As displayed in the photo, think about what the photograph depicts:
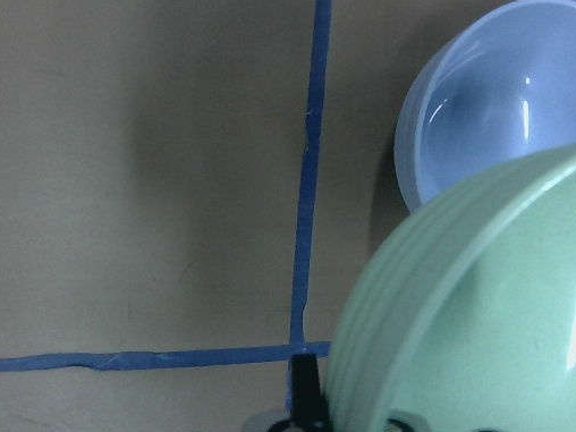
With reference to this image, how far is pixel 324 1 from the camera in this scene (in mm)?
303

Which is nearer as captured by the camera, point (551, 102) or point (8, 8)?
point (8, 8)

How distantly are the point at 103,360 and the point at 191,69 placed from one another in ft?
0.558

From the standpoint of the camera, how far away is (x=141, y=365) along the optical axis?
305mm

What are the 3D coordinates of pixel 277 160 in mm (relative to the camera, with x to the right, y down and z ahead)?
(-6, -33, 309)

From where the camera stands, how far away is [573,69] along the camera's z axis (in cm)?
30.2

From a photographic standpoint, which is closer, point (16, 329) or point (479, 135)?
point (16, 329)

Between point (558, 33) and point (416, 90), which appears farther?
point (558, 33)

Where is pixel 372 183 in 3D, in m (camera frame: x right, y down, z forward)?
(0.052, -0.020, 0.327)

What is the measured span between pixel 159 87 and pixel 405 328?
22.3 cm

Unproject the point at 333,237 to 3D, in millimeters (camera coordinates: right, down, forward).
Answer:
(28, 13, 326)

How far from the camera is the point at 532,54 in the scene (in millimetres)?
304

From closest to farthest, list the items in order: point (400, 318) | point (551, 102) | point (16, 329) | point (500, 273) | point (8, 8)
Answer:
point (400, 318) → point (500, 273) → point (8, 8) → point (16, 329) → point (551, 102)

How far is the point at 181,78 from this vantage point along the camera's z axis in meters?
0.288

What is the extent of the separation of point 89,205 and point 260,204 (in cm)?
9.5

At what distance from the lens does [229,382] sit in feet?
1.056

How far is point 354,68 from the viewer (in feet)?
1.026

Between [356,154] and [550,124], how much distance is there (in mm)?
123

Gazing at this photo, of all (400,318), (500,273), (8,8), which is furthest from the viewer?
(8,8)

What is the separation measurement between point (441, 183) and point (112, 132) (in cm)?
19.6

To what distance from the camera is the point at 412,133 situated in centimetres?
25.6

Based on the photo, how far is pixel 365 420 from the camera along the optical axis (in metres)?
0.110

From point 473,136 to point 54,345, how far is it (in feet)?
0.903
